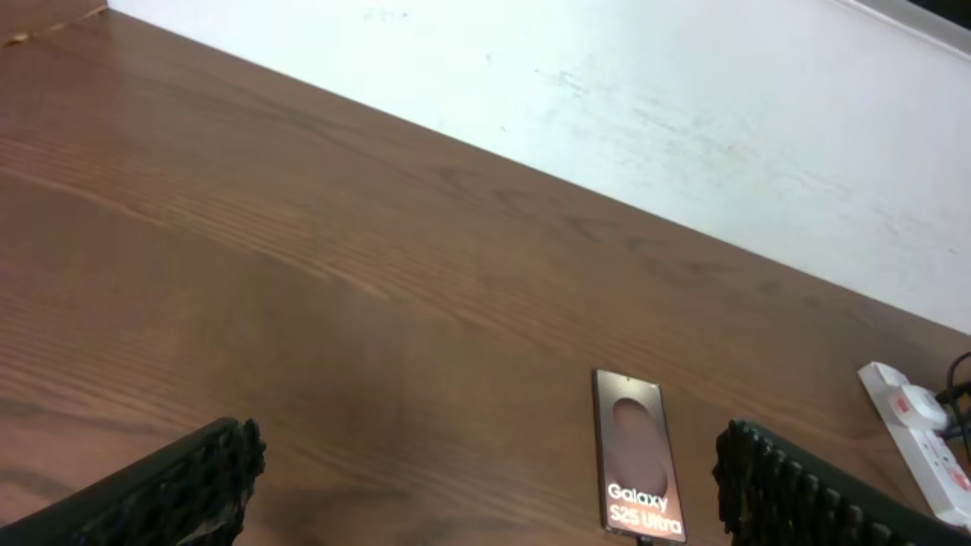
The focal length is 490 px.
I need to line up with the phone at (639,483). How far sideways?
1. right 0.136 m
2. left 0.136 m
1
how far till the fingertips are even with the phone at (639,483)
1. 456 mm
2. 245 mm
2
